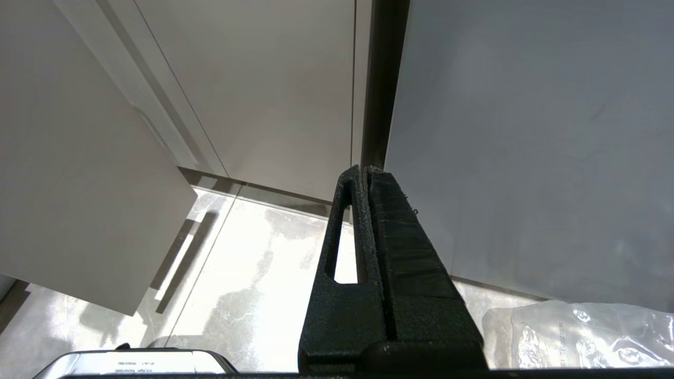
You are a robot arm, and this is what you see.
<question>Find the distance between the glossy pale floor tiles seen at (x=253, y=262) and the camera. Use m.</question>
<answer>About 0.856 m from the camera.</answer>
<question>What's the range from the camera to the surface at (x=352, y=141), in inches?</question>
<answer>The camera is 25.0 in from the surface at (x=352, y=141).</answer>
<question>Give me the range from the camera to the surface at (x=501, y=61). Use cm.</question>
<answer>Roughly 30.7 cm from the viewpoint.</answer>
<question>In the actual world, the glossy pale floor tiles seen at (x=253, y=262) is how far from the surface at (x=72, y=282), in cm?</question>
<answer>Estimated: 36.5 cm.</answer>
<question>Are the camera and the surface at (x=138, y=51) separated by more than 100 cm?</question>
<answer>No</answer>
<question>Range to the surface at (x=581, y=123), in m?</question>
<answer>Depth: 0.335 m.</answer>
